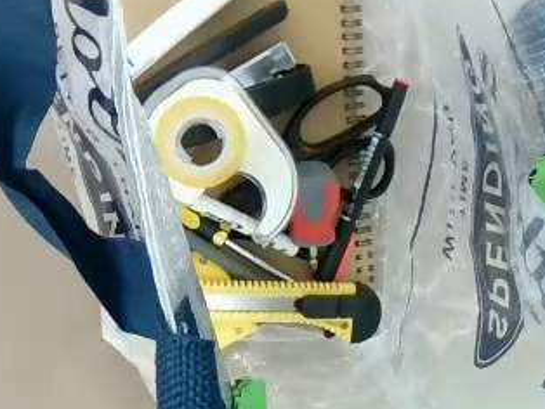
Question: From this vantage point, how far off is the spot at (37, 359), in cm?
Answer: Roughly 36.7 centimetres.

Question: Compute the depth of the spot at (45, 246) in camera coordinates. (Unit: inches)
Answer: Roughly 14.1 inches from the viewpoint.

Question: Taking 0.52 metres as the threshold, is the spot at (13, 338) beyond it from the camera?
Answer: no

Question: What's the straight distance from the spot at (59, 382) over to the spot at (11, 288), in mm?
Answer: roughly 69 millimetres

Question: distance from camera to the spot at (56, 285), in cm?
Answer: That's 36.4 centimetres.

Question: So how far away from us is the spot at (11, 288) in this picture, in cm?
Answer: 35.7 centimetres, roughly.

